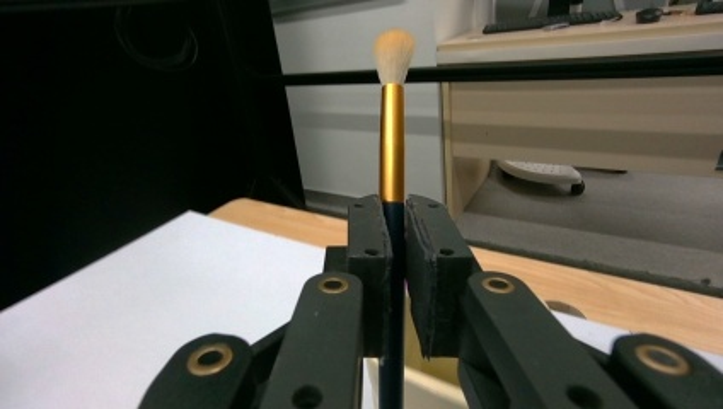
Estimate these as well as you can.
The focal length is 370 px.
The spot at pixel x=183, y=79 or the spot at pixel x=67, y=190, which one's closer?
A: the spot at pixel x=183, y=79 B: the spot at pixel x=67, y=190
B
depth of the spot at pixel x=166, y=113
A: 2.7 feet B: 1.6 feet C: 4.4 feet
C
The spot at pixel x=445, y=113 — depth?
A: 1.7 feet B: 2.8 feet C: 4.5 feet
C
